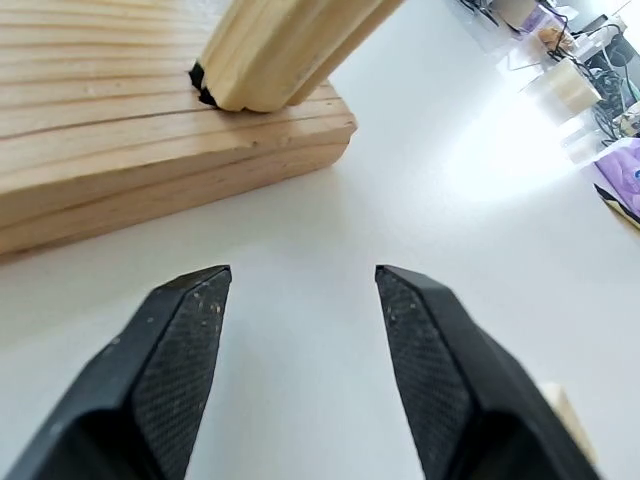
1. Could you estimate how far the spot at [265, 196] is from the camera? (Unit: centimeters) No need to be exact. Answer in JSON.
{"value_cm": 13}
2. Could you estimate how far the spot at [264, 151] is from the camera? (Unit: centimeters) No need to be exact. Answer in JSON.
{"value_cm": 12}
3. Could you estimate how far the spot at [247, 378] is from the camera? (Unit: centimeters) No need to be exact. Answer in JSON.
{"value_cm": 9}
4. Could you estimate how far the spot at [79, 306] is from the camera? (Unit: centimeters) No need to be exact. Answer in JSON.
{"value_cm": 8}
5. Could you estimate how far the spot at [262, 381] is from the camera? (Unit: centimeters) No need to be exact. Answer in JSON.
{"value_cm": 10}
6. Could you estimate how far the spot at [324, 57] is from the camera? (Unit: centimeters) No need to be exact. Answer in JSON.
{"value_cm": 11}
